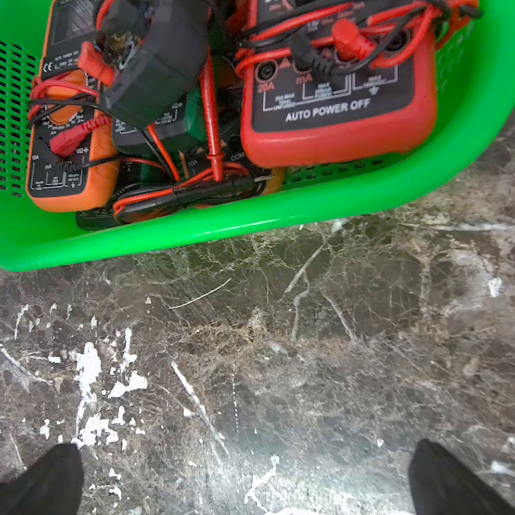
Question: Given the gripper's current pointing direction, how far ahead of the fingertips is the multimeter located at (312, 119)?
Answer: 10.4 cm

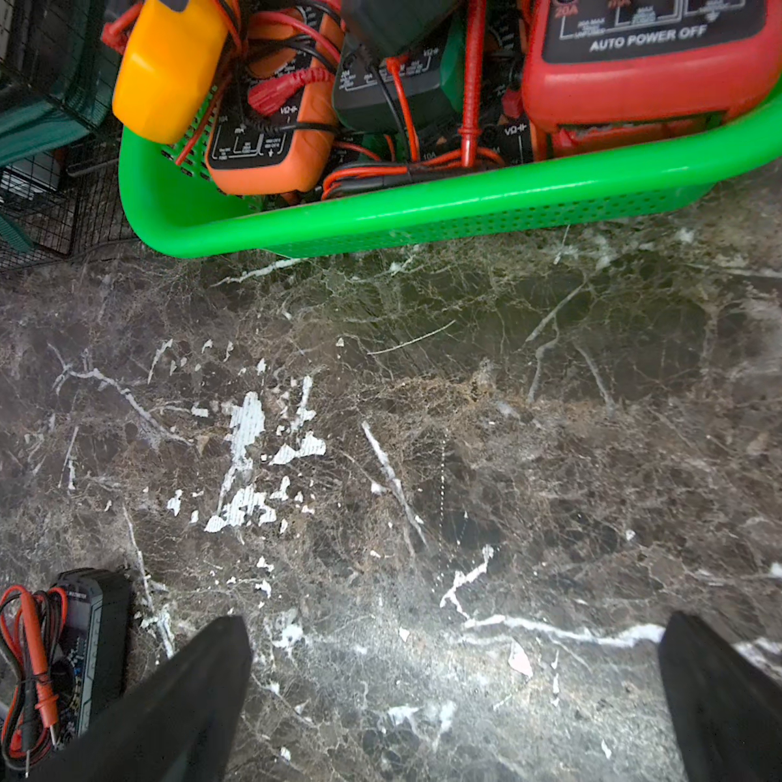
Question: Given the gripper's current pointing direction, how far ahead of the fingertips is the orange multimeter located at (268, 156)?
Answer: 20.7 cm

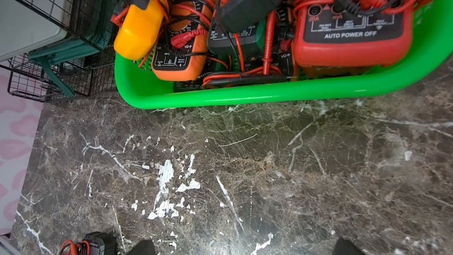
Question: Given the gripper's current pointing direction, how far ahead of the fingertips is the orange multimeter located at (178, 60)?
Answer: 20.1 cm

